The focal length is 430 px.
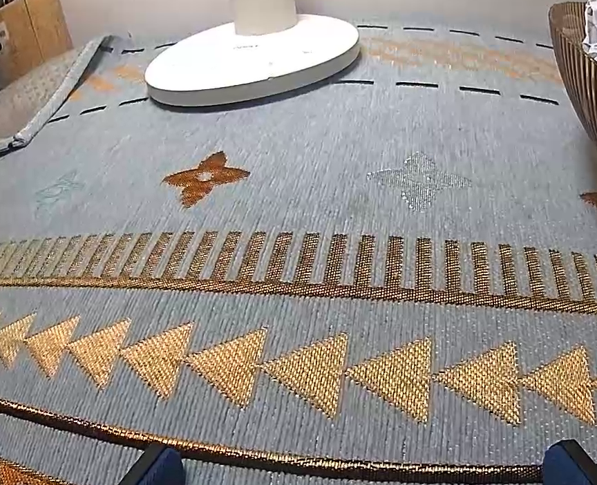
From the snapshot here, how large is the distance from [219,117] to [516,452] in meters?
0.230

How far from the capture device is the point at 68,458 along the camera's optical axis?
0.113 meters

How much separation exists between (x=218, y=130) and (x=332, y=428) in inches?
7.07

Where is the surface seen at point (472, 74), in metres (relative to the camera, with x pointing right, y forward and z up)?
(0.114, 0.265, 0.122)

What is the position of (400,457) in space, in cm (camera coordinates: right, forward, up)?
(2.7, 10.2, -5.8)

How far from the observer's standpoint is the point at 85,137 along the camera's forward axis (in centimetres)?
27.0

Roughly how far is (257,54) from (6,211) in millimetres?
193

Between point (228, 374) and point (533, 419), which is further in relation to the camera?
point (228, 374)

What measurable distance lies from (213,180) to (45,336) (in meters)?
0.104

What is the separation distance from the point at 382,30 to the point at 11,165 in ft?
1.044

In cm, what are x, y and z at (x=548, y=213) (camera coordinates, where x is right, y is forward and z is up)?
(10.6, 16.1, 1.6)

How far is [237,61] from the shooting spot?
0.273 metres

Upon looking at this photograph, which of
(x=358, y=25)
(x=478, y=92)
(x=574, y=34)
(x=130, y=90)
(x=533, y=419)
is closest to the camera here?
(x=533, y=419)

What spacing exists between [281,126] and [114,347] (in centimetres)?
14.4

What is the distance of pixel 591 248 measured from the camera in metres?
0.146

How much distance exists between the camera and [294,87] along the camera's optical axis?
25.3cm

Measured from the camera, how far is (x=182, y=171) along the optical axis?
8.34 inches

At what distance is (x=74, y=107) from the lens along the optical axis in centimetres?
32.0

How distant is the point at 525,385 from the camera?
0.111 metres

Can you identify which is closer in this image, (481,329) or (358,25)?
(481,329)

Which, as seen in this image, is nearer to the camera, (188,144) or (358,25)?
(188,144)

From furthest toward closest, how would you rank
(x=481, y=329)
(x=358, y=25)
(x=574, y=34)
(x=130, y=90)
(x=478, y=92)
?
(x=358, y=25), (x=130, y=90), (x=478, y=92), (x=574, y=34), (x=481, y=329)

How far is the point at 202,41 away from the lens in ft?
1.055
